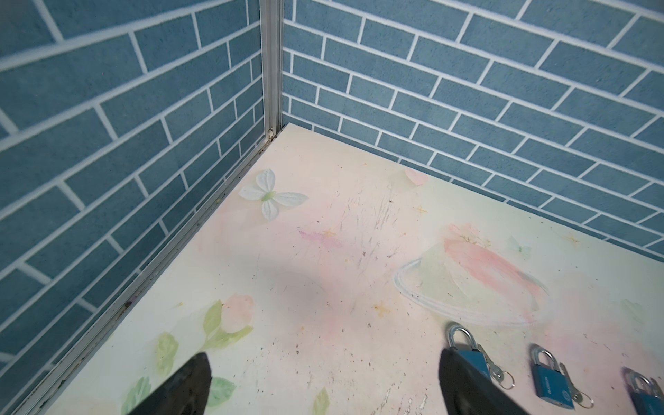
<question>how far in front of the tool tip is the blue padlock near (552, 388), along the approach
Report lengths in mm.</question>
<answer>I'd say 113 mm.</answer>
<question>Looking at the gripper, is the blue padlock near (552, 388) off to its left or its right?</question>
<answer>From what I can see, right.</answer>
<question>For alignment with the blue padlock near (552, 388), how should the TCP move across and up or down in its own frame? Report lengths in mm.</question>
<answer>Move the gripper 294 mm right and 214 mm down.</answer>
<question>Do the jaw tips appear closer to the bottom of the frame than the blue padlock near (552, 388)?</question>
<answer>No.</answer>
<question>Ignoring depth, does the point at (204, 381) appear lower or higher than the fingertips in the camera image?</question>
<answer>In the camera image, the point at (204, 381) appears lower than the fingertips.</answer>
